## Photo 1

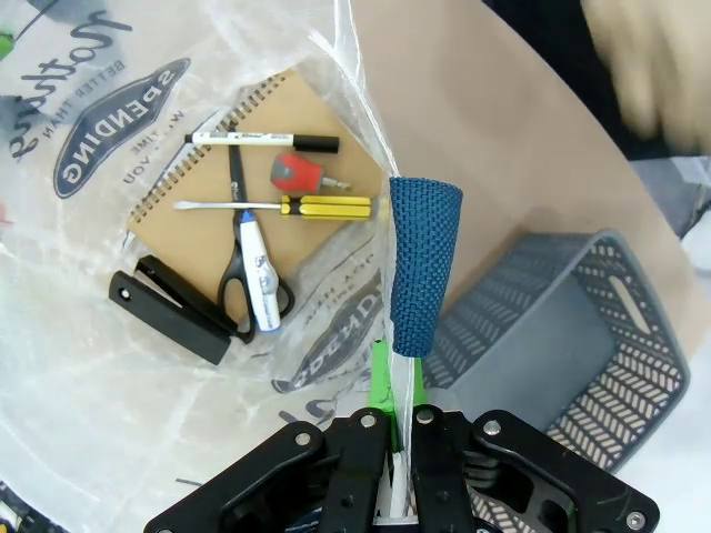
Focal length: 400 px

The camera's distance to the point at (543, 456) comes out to 8.1 cm.
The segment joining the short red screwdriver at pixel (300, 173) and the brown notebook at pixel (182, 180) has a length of 6.7 cm.
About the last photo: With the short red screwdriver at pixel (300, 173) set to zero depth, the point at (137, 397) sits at 4.0 cm.
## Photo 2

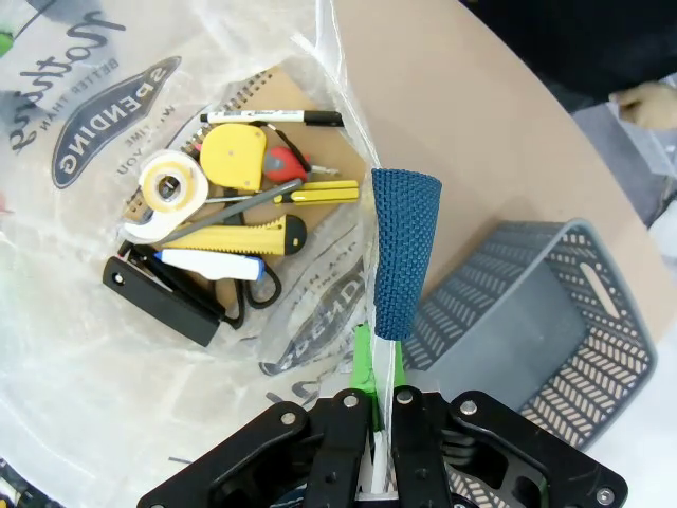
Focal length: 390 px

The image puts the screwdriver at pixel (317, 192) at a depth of 20.0 cm.
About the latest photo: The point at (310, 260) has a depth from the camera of 22.8 cm.
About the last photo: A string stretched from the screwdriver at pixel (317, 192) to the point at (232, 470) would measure 14.9 cm.
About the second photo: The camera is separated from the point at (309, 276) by 23.0 cm.
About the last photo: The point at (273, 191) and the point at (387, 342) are 11.2 cm apart.
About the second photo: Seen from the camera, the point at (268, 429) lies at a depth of 9.3 cm.
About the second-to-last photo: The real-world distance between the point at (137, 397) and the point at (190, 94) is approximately 19.7 cm.
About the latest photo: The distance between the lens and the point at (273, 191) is 19.9 cm.
